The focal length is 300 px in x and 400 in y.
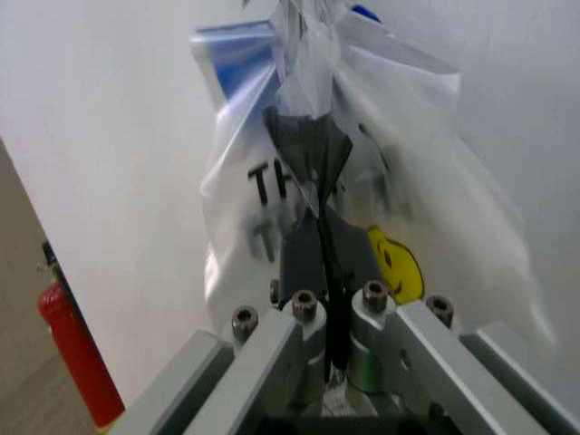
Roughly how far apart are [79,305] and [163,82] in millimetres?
581

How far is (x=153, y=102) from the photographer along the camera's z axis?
1.392ft

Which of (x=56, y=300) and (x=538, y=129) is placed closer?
(x=538, y=129)

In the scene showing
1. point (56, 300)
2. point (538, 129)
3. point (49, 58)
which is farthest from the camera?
point (56, 300)

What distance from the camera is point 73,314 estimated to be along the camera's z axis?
2.540ft

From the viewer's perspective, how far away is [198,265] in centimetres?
48.0

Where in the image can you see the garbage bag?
(362, 200)

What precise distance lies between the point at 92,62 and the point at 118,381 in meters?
0.613

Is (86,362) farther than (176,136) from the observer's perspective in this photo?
Yes

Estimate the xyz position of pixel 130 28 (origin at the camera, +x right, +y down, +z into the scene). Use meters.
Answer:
(-0.214, -0.198, 0.403)

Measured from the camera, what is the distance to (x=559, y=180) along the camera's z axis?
0.239 metres

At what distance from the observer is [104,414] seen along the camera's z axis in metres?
0.824

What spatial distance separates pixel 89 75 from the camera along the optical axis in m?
0.471

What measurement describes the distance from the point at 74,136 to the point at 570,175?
2.281 feet

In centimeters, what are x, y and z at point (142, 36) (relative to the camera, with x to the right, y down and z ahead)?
(-19.6, -18.7, 39.8)

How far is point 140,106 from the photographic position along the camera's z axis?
1.441 feet

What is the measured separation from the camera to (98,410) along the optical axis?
2.696 feet

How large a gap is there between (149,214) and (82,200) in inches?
7.86
